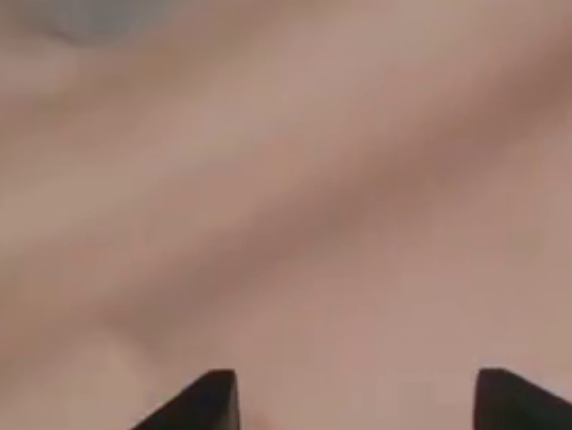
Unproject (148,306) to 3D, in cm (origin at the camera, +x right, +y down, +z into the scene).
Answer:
(-5.1, 3.4, 27.0)

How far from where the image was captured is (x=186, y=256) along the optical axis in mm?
278

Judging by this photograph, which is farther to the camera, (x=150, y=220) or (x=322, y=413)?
(x=150, y=220)

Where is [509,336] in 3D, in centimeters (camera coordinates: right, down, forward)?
(8.7, 4.7, 27.9)

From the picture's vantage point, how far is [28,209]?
10.98 inches

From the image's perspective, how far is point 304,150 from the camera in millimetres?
299

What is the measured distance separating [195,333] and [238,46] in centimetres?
12.4

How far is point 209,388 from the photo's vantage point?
9.7 centimetres

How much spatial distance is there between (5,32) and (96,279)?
0.367 feet

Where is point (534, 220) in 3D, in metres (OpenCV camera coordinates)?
(0.101, 0.003, 0.298)

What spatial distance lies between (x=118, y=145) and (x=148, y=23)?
0.05 m

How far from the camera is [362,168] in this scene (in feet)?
0.98

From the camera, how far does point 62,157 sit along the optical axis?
11.34 inches

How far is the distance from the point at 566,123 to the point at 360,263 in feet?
0.37

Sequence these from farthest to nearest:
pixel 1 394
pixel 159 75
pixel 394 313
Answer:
1. pixel 159 75
2. pixel 394 313
3. pixel 1 394

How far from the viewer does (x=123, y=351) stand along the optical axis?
263 mm

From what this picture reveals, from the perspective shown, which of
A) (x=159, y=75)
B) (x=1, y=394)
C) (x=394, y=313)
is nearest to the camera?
(x=1, y=394)

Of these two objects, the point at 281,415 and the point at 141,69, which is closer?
the point at 281,415

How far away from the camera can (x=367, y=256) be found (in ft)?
0.94

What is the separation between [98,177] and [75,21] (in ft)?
0.20

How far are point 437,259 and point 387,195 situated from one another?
0.03 metres

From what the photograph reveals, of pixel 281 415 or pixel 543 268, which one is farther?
pixel 543 268

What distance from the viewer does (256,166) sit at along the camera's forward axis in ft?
0.97
